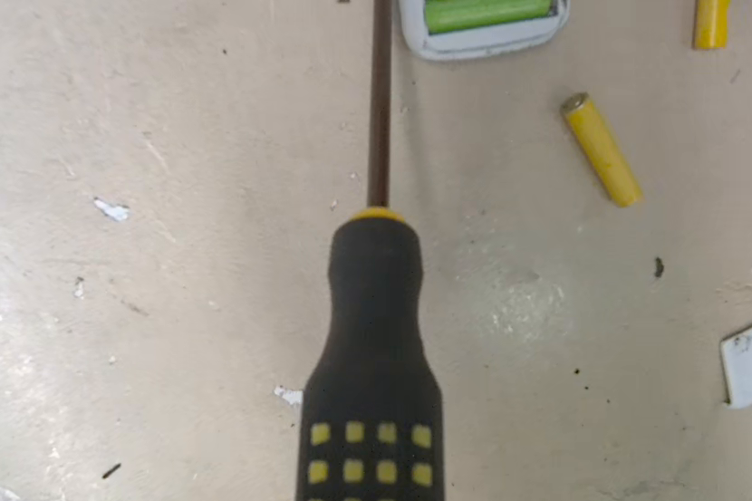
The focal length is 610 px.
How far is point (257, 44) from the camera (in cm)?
18.1
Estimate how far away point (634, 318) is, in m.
0.25
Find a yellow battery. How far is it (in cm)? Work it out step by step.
Pixel: (583, 116)
Edges: (571, 97), (633, 204)
Size in pixels = sqrt((633 - 571)^2 + (204 - 97)^2) = 124 px
Real size: about 4.5 cm
Distance = focal length * real size / size in pixels = 610 * 4.5 / 124 = 22.1 cm
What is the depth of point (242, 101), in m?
0.18
